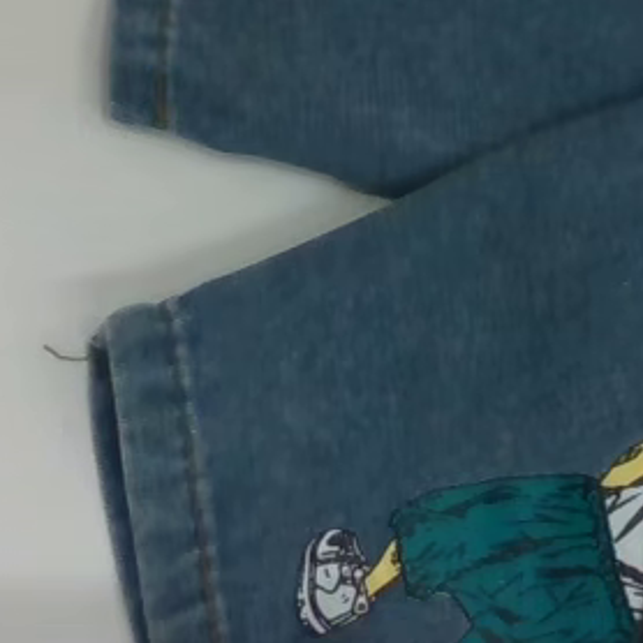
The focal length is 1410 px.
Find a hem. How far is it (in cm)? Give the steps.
Location: (149, 456)
Endpoints: (118, 566), (214, 552)
Size in pixels = √((214 - 118)² + (566 - 552)²) = 97 px
Real size ≈ 2.4 cm
Depth = focal length × real size / size in pixels = 1410 × 2.4 / 97 = 34.9 cm
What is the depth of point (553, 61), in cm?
42.6
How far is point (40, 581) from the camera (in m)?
0.35
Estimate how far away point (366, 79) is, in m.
0.41
